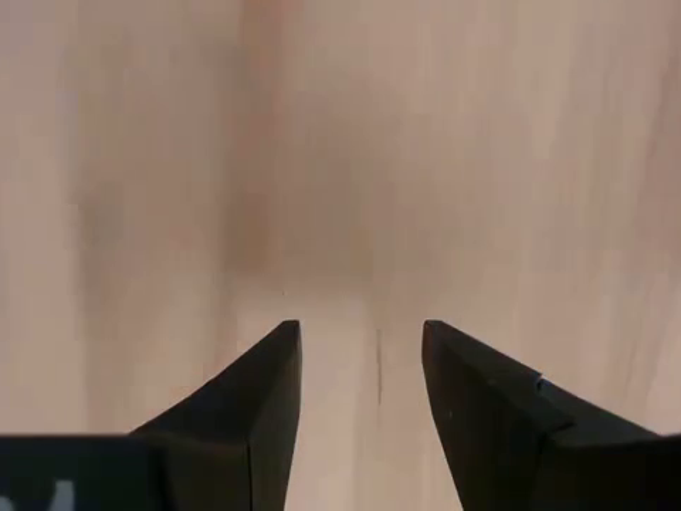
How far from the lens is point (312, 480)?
0.16 metres

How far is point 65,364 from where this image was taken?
0.489 ft

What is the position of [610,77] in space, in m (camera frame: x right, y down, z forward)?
(0.073, -0.048, 0.126)

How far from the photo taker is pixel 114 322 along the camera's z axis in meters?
0.14

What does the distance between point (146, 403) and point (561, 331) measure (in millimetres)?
137

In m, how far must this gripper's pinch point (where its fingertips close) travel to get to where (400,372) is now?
0.04

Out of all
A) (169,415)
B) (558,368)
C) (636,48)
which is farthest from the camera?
(558,368)

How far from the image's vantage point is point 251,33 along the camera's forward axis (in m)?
0.12

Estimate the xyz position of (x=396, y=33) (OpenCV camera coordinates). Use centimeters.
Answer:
(1.5, -6.0, 12.4)

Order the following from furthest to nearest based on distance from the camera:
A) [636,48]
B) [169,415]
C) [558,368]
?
1. [558,368]
2. [636,48]
3. [169,415]

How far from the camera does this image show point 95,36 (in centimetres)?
12.5

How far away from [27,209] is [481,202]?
0.14 metres

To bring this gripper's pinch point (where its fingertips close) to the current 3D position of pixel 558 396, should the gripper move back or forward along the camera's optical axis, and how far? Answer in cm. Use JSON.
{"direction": "back", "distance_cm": 4.0}

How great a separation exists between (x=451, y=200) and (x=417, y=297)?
0.03 meters

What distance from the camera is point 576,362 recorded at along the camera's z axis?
0.15m

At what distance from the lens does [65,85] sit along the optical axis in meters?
0.13

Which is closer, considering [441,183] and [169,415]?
[169,415]

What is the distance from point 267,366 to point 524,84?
0.339 ft

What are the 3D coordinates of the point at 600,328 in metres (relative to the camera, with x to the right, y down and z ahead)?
(0.080, 0.023, 0.143)

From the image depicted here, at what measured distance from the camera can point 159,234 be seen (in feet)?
0.45

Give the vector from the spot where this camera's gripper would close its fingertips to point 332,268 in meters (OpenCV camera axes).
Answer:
(-0.009, -0.015, 0.031)

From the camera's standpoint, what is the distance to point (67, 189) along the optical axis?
135 millimetres

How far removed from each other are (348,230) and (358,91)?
0.129ft

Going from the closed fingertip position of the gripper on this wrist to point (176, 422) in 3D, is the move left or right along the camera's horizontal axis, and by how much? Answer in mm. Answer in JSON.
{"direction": "left", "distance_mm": 28}

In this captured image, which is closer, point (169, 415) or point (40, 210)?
point (169, 415)

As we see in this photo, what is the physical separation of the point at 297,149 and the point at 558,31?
0.08 metres
